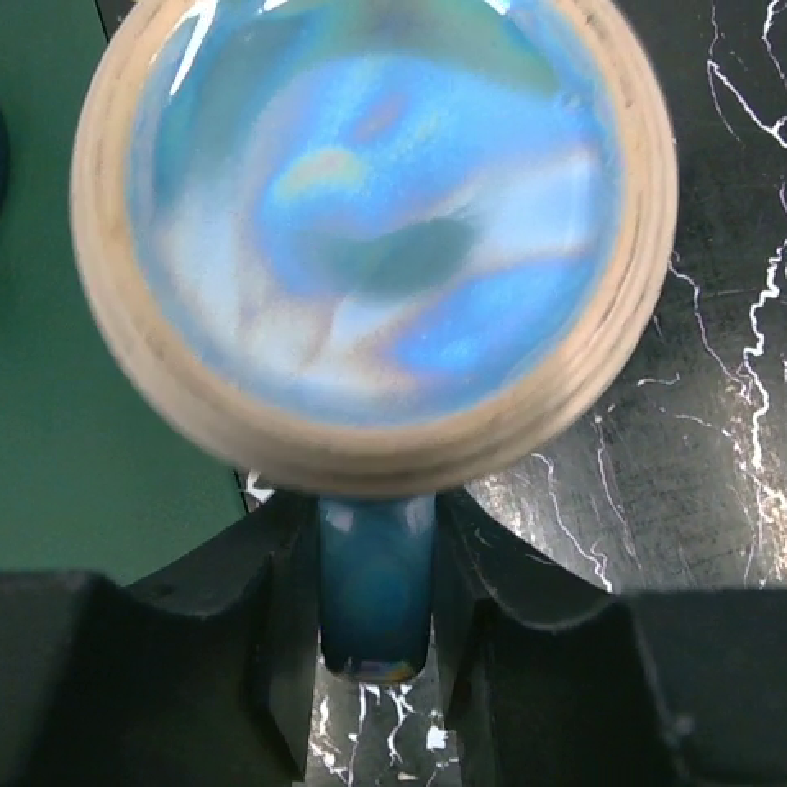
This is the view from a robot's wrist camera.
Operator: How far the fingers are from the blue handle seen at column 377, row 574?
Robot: 45 mm in a straight line.
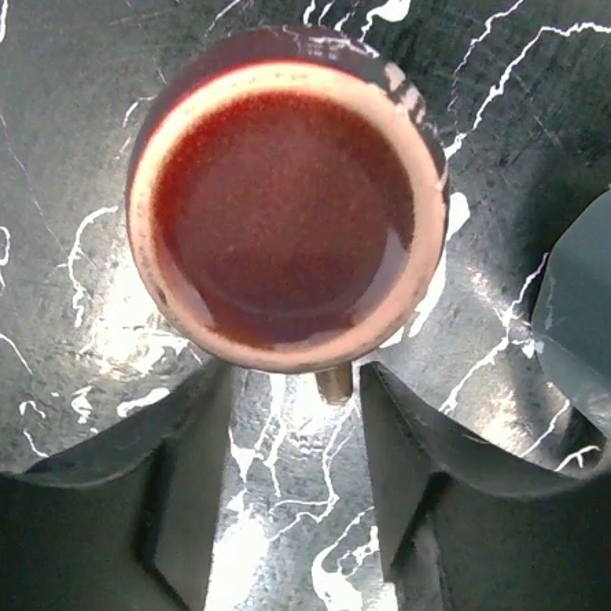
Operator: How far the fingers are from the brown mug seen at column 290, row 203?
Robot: 86 mm in a straight line.
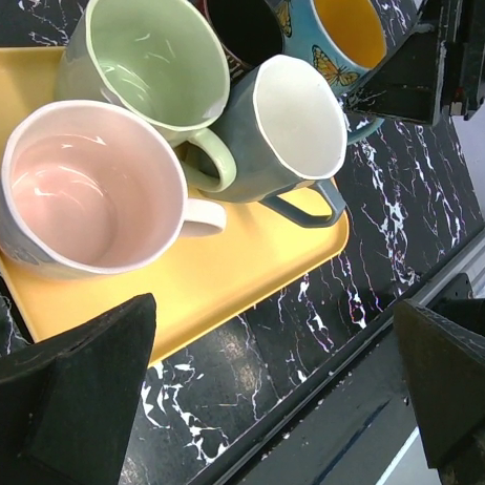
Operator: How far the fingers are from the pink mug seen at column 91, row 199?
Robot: 185 mm in a straight line.
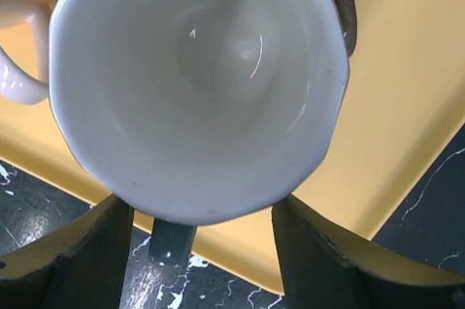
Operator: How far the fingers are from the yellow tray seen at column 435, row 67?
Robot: 145 mm in a straight line.
